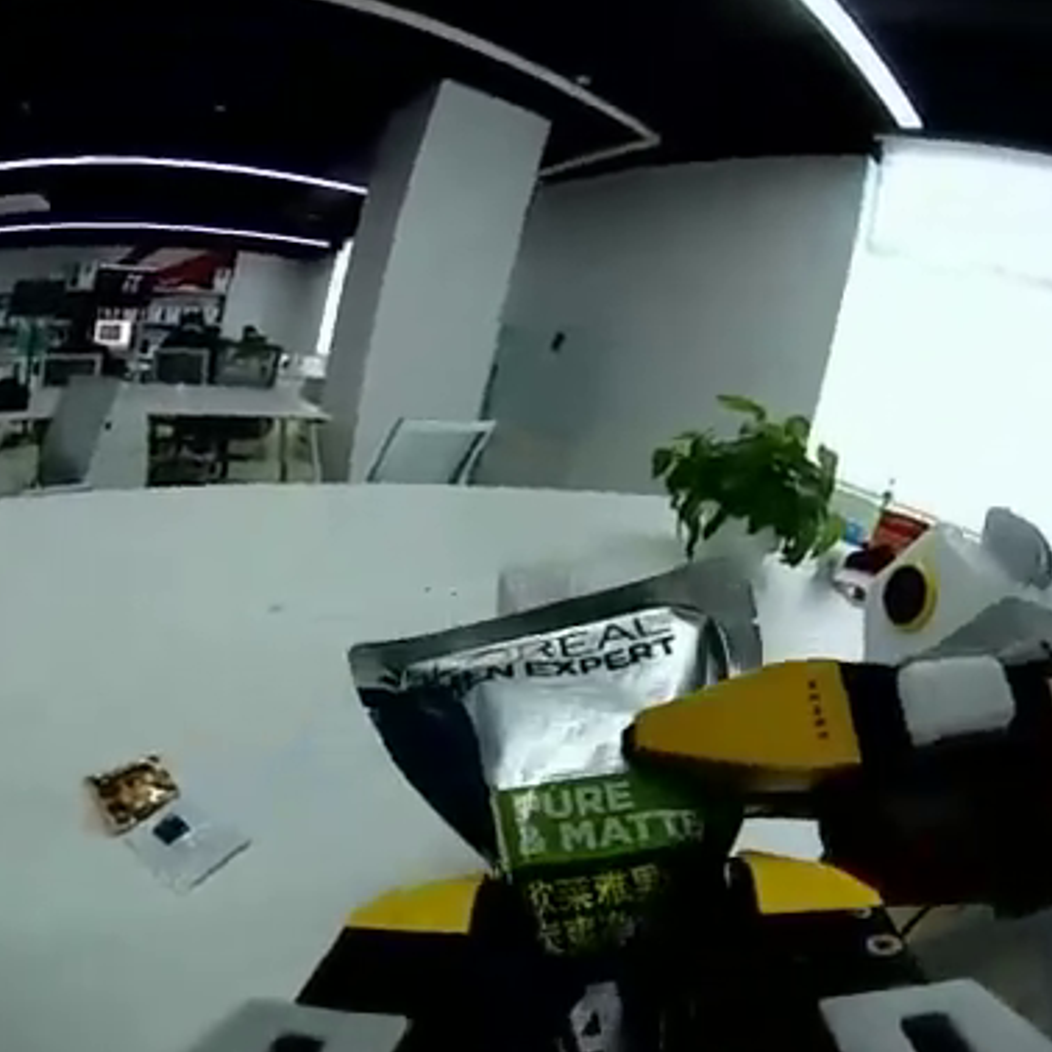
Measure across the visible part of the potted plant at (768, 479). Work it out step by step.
Actual size ≈ 36.3 cm
Opposite edges: (654, 470), (834, 485)
Size in the image = √((834 − 654)² + (485 − 470)²) = 181 px
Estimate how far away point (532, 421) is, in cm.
371.0
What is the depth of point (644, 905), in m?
0.10
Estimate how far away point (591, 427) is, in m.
3.37
